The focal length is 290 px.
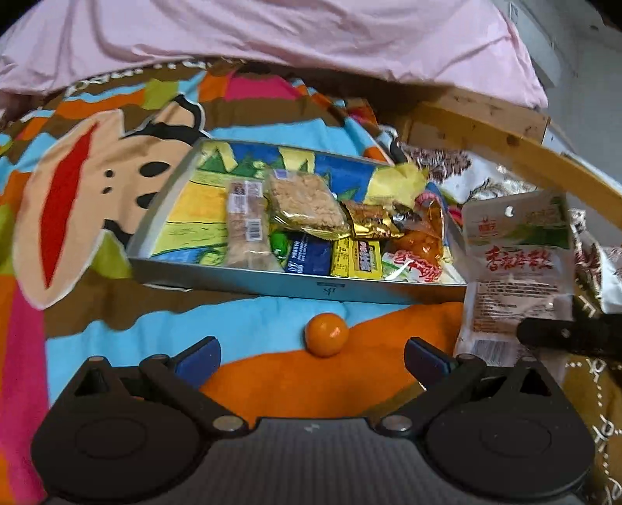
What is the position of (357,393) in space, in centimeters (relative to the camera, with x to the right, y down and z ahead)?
(3.1, 8.7, 18.7)

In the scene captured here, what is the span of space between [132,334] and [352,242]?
231 mm

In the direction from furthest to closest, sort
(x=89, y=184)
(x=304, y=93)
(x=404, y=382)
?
1. (x=304, y=93)
2. (x=89, y=184)
3. (x=404, y=382)

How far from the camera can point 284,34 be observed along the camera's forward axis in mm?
459

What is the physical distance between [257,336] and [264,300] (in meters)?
0.04

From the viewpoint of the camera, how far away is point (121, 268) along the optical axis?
234 millimetres

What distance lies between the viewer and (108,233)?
238mm

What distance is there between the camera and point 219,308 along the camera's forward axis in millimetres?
230

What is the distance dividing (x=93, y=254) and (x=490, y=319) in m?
0.34

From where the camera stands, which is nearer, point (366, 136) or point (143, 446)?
point (143, 446)

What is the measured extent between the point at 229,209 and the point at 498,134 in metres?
0.53

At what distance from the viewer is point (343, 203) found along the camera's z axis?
36.0 centimetres

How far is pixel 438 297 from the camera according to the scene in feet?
0.85

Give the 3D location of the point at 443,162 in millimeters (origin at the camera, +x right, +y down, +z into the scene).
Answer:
(249, -204, 482)

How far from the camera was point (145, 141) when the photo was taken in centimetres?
33.1

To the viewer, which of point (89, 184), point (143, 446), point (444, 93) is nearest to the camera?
point (143, 446)

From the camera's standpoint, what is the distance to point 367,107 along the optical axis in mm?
582

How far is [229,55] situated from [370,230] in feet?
1.57

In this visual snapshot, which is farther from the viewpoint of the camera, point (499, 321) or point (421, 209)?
point (421, 209)

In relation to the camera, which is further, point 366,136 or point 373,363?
point 366,136

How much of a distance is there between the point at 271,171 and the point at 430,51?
1.820 feet

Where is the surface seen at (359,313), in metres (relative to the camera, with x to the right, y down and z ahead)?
(0.042, 0.039, 0.251)

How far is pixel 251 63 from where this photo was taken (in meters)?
0.48
